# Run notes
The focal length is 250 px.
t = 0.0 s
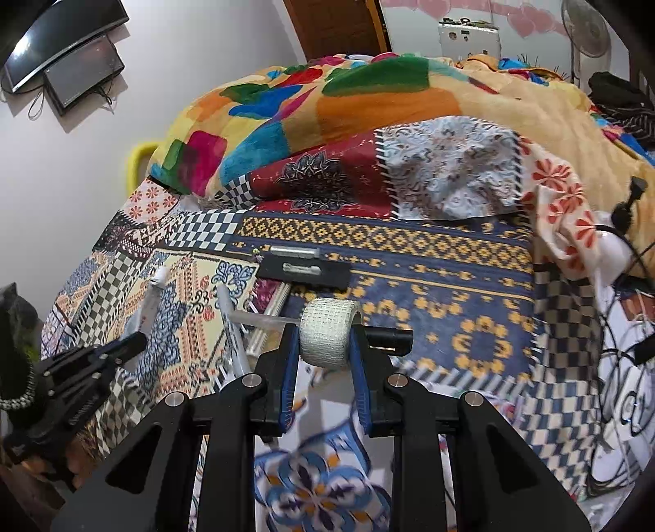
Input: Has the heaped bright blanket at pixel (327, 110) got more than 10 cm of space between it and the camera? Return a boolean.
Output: true
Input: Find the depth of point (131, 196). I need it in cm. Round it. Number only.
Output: 55
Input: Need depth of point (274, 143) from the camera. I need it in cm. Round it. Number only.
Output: 33
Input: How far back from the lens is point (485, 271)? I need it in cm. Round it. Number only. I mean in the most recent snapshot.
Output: 16
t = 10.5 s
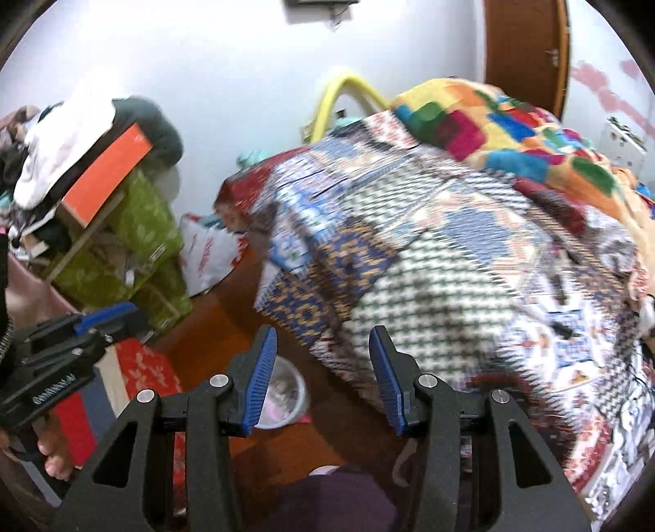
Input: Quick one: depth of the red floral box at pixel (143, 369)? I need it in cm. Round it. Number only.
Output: 58
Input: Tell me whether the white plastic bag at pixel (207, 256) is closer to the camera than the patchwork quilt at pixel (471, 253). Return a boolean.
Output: false
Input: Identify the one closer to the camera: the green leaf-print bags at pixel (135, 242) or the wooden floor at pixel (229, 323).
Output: green leaf-print bags
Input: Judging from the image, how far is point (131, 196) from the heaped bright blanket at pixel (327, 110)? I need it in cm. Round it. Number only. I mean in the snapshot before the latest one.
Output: 61
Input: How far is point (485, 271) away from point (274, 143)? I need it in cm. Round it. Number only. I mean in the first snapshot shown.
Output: 32
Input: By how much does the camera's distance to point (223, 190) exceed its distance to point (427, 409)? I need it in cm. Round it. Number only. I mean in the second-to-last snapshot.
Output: 36
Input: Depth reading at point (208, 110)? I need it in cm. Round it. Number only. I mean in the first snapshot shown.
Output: 51
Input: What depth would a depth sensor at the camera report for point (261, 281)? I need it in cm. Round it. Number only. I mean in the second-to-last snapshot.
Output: 21
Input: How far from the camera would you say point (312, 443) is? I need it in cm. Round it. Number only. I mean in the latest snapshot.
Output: 60
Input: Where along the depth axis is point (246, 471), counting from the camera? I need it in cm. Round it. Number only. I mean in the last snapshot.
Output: 56
